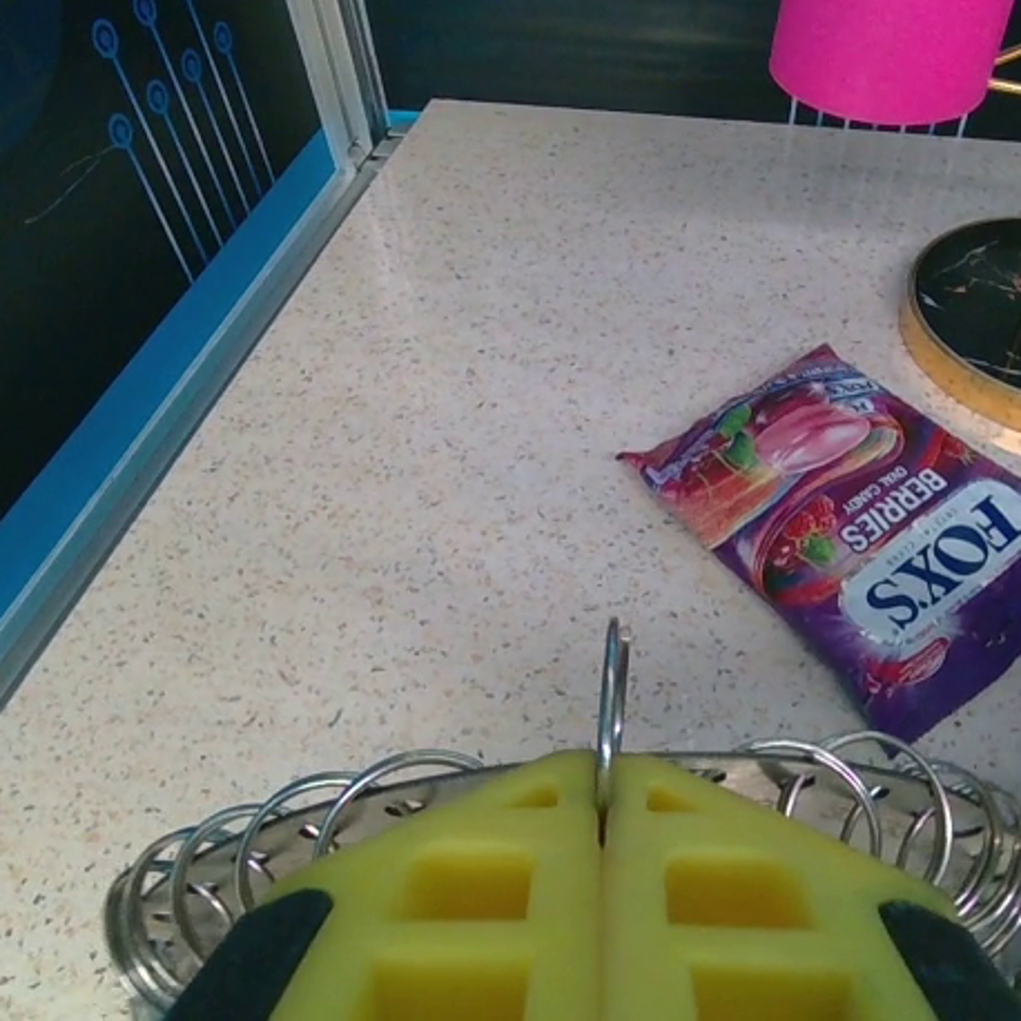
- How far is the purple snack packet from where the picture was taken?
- Around 332 mm.
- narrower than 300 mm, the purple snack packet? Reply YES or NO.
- YES
